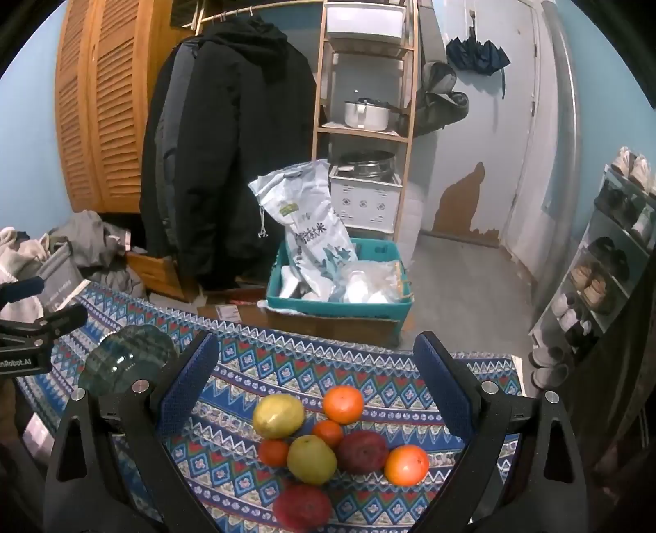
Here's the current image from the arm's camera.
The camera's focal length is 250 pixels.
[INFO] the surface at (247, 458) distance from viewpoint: 0.276 meters.
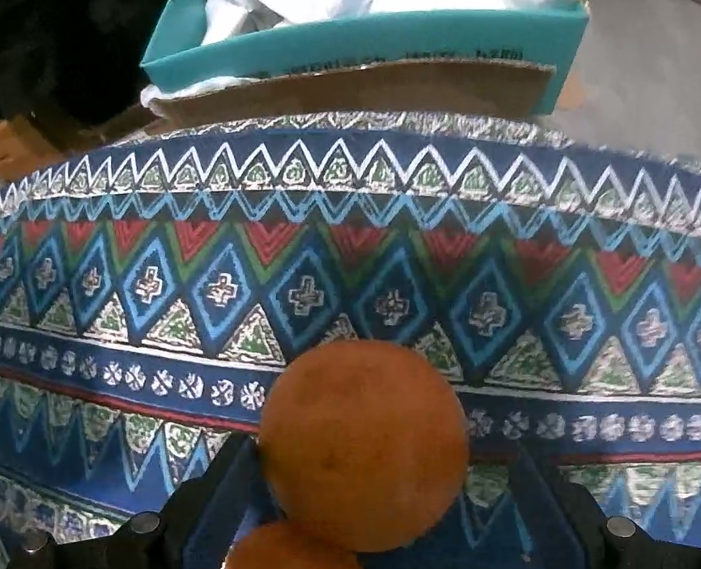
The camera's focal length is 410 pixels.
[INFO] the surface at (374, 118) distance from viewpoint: 0.167 meters.
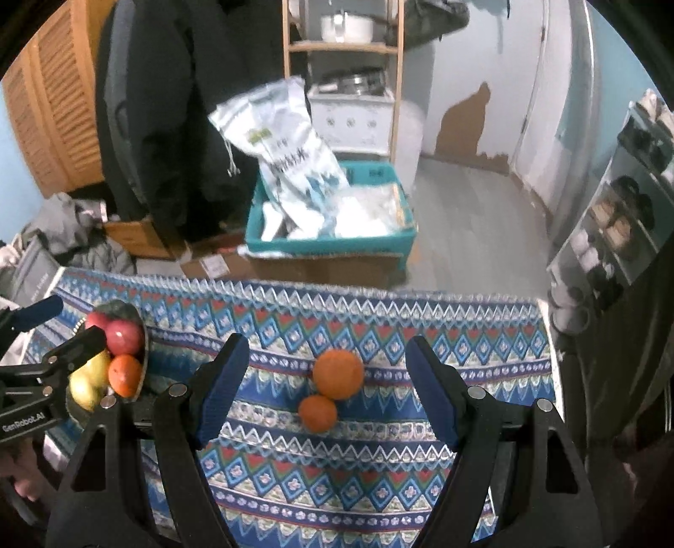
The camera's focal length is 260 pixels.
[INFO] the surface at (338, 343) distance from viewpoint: 0.358 meters.
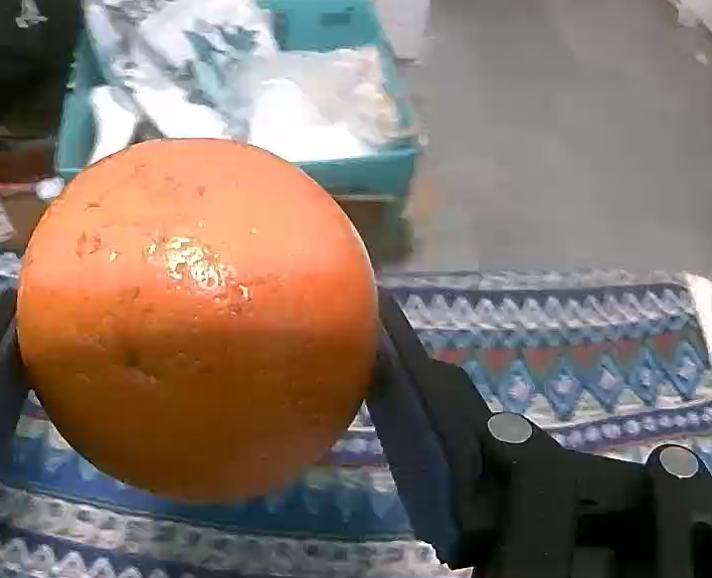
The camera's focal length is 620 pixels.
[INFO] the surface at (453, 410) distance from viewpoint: 0.089 meters.
